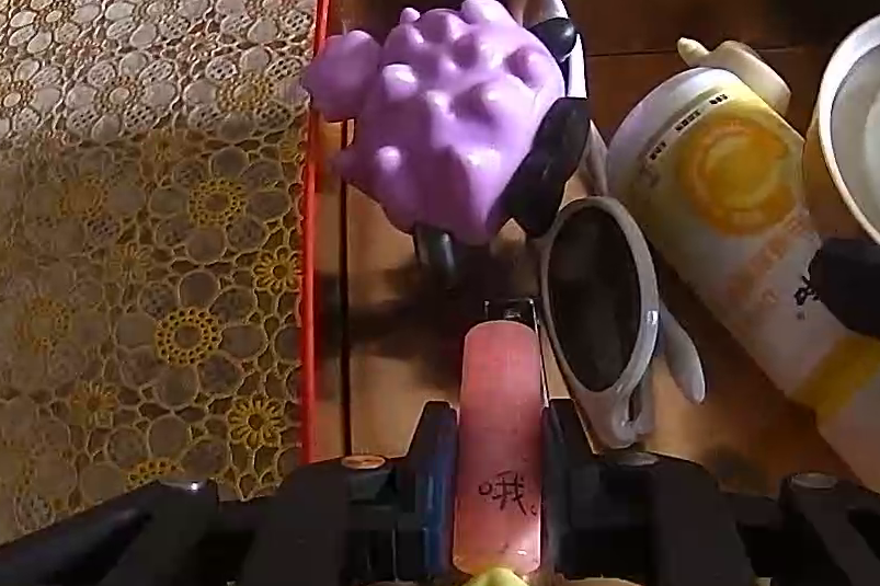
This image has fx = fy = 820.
2 cm: is the purple bumpy toy wider than that? True or false?
true
Depth estimate for the purple bumpy toy, please. Round it.
16 cm
